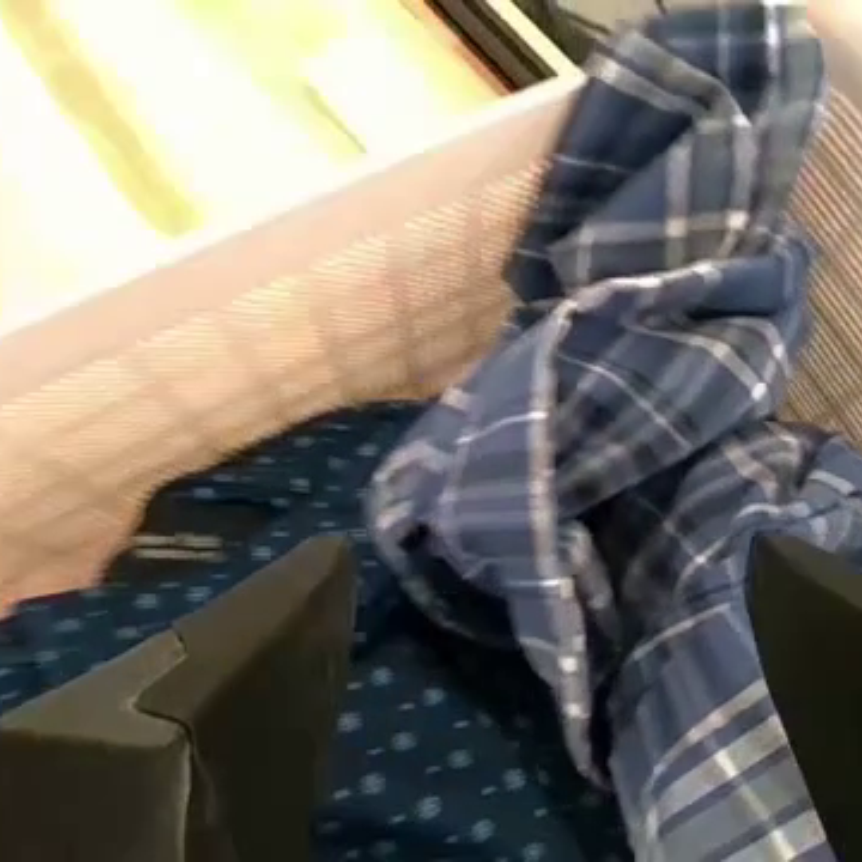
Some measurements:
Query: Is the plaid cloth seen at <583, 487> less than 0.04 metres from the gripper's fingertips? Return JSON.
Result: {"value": false}
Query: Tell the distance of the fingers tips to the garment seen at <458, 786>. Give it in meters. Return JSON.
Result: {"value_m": 0.101}
